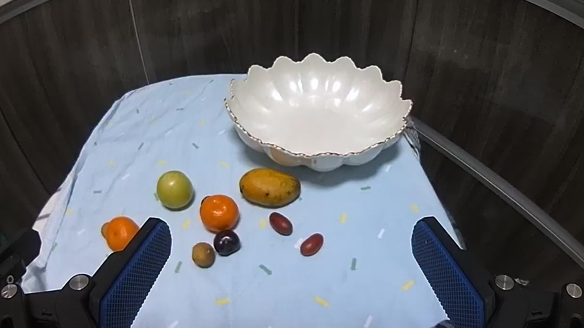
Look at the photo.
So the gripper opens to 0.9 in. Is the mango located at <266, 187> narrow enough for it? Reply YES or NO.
NO.

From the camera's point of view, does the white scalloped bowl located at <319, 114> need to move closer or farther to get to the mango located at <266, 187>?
Closer.

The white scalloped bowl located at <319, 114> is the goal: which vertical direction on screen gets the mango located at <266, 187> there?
Up.

